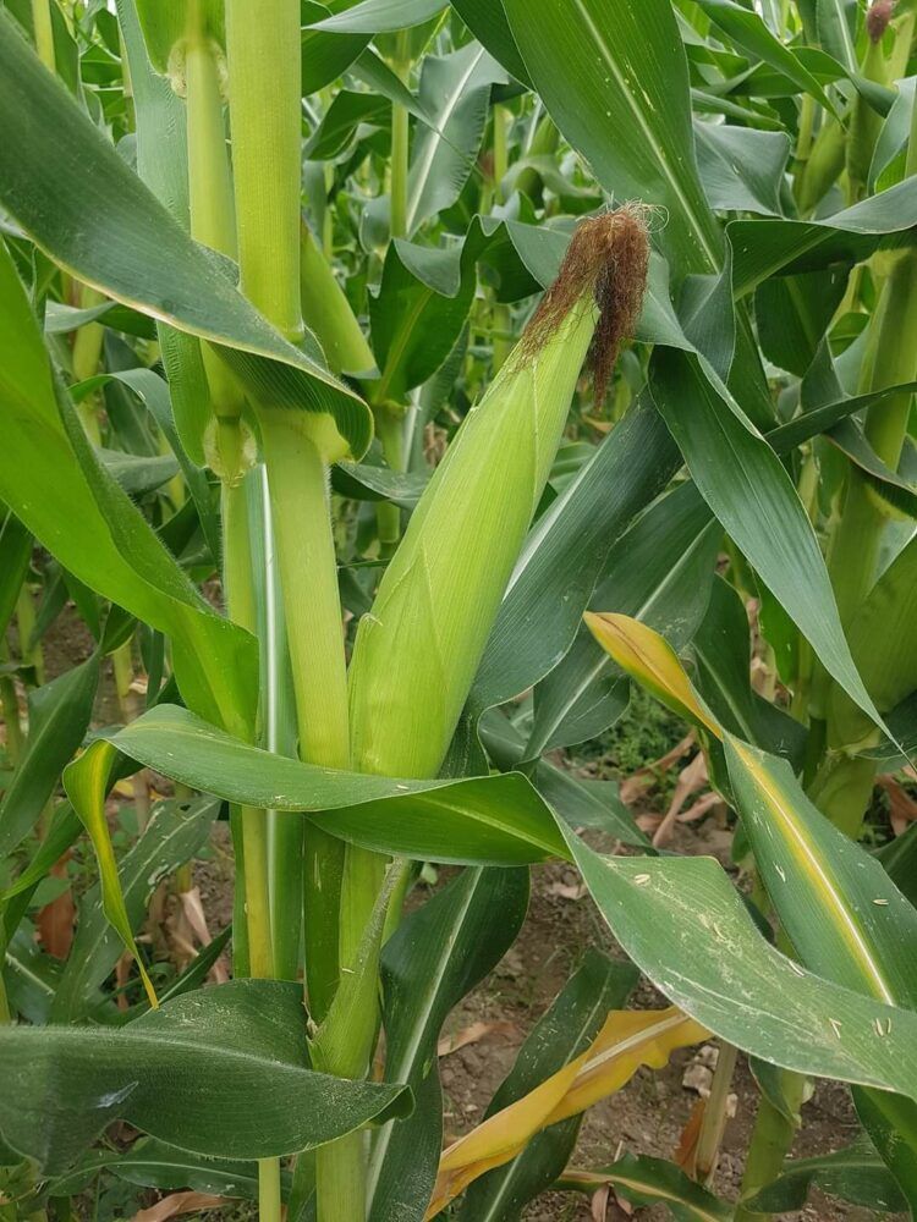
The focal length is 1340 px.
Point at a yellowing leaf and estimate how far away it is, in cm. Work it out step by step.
Position in the image: (651, 665)
Edge pixels: (587, 611), (721, 733)
Span in the image = √((721 - 587)² + (733 - 611)²) = 181 px
True span ≈ 8.0 cm
Distance from the camera = focal length × true span / span in the image = 1340 × 8.0 / 181 = 59.2 cm
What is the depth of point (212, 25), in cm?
55.5
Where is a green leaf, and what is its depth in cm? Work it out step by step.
Position in the image: (333, 793)
Edge pixels: (91, 749), (560, 837)
Span in the image = √((560 - 91)² + (837 - 749)²) = 477 px
True span ≈ 18.2 cm
Distance from the camera = focal length × true span / span in the image = 1340 × 18.2 / 477 = 51.1 cm
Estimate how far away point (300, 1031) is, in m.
0.60
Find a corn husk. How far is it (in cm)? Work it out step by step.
Position in the image: (482, 513)
Edge pixels: (364, 768), (624, 210)
Span in the image = √((624 - 364)² + (768 - 210)²) = 616 px
True span ≈ 24.7 cm
Distance from the camera = focal length × true span / span in the image = 1340 × 24.7 / 616 = 53.7 cm
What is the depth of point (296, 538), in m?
0.55
